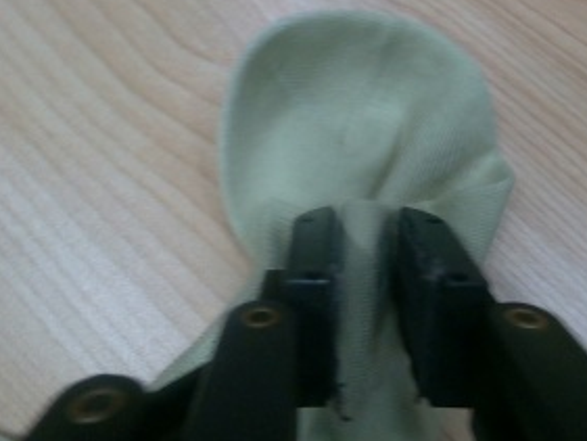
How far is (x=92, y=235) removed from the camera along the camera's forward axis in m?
0.121

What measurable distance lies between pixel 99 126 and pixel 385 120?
0.253 ft

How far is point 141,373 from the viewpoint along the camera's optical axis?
0.113 m

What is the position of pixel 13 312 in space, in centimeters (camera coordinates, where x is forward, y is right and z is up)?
(11.8, -7.0, -2.3)

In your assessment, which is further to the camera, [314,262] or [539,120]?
[539,120]

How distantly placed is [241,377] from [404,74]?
0.258 ft

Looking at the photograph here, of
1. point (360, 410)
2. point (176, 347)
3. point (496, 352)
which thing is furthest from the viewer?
point (176, 347)

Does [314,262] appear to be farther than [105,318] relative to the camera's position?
No

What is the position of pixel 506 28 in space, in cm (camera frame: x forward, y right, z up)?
(12.5, 6.0, 5.4)

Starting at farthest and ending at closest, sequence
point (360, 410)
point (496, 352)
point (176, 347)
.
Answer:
point (176, 347)
point (360, 410)
point (496, 352)

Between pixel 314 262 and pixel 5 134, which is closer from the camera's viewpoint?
pixel 314 262

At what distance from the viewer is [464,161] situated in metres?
0.096

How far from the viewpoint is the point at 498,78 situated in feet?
0.400

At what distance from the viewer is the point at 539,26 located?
12.4cm

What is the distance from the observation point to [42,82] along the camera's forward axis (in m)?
0.131

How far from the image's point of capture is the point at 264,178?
0.102m

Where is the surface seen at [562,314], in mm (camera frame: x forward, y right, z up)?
(108, 67, -23)

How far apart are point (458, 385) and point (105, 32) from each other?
0.422 ft

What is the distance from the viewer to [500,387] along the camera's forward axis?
0.203 ft

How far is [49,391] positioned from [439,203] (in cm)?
10.3

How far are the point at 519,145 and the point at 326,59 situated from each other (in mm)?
56

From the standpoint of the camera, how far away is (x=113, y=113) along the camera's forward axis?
127 mm

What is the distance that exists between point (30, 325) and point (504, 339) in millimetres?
111
